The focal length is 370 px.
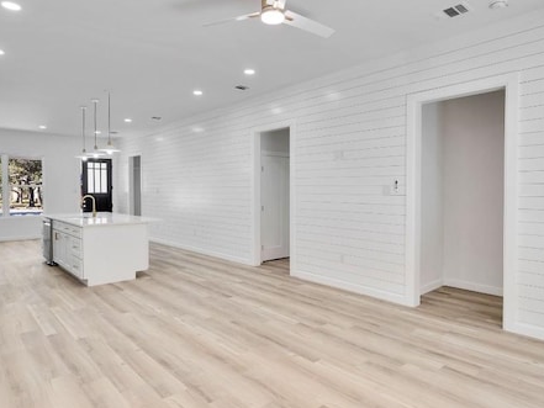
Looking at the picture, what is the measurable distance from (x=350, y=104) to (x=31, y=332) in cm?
427

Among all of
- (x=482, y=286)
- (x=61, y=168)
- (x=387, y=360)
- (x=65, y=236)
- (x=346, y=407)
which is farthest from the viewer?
(x=61, y=168)

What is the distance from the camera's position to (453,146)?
15.9 feet

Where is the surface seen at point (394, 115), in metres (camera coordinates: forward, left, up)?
(4.27, -1.45, 1.05)

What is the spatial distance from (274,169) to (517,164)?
4.23m

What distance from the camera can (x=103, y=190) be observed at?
38.5 ft

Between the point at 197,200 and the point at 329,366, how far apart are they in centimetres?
562

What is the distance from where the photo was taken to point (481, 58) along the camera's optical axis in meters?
3.51

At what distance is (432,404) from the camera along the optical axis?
2.30 metres

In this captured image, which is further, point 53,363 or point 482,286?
point 482,286

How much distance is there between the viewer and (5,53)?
4.28 metres

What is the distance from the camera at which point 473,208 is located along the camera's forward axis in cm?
473

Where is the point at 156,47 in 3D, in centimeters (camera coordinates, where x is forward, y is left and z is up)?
(410, 126, 172)

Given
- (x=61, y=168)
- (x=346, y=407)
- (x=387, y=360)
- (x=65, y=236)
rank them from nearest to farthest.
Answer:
(x=346, y=407) < (x=387, y=360) < (x=65, y=236) < (x=61, y=168)

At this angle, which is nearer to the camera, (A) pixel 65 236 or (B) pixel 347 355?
(B) pixel 347 355

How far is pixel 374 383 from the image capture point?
256cm

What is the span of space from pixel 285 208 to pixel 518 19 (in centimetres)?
476

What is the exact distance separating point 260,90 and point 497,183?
3.64 meters

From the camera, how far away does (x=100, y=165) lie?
457 inches

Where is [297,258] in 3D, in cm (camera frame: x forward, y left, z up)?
(560, -40, -81)

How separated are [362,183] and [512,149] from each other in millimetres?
1730

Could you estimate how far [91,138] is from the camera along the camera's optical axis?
1085 cm

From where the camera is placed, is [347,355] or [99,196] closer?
[347,355]
